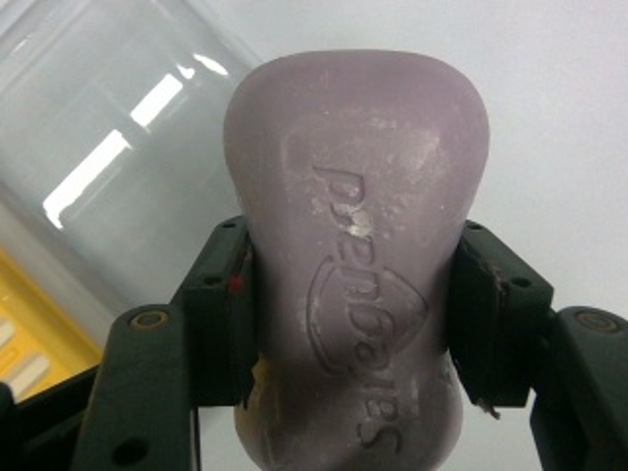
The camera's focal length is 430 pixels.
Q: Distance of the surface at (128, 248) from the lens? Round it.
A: 16 cm
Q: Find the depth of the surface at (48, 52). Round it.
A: 15 cm
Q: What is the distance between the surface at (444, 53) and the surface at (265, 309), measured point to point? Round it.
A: 13 cm
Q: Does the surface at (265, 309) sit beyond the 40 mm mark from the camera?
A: yes
